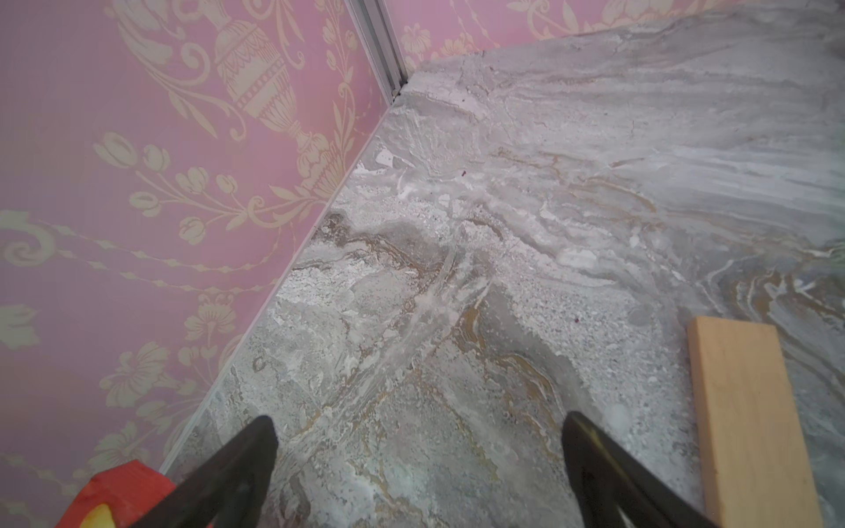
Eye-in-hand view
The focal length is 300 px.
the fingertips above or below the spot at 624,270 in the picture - Below
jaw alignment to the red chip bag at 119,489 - Left by 0.18 m, down by 0.10 m
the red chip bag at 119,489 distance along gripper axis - 0.04 m
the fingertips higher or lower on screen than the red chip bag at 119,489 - Higher
